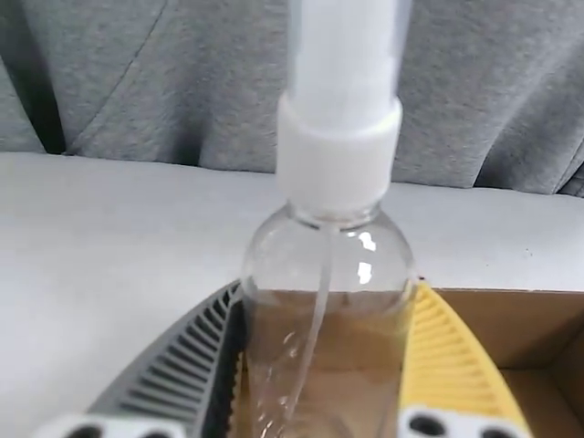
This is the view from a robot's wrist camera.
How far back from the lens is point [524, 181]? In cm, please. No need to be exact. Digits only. 38
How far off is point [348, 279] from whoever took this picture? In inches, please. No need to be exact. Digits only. 4
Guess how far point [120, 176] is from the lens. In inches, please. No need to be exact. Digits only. 13
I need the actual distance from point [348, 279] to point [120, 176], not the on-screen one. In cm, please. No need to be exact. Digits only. 28
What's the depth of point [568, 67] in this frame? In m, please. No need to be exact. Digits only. 0.30
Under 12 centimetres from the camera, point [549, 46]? no
